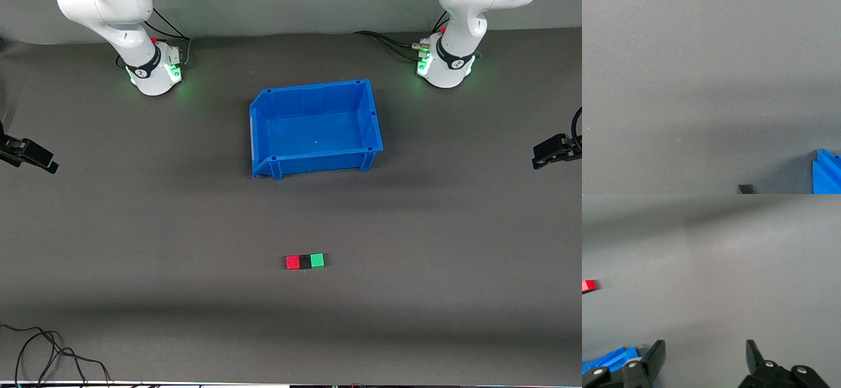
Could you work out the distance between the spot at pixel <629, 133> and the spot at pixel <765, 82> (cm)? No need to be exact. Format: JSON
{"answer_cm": 25}

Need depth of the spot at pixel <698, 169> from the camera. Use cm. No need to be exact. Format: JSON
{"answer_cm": 63}

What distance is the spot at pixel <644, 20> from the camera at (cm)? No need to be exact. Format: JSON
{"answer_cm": 55}

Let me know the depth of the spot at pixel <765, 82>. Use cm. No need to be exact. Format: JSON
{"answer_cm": 60}

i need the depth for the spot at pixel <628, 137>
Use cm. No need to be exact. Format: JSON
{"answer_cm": 60}

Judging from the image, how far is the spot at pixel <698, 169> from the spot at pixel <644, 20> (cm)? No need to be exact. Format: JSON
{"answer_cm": 28}

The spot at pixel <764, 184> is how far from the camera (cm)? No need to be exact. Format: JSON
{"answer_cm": 66}

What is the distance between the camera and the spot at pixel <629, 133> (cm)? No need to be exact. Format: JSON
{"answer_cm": 60}

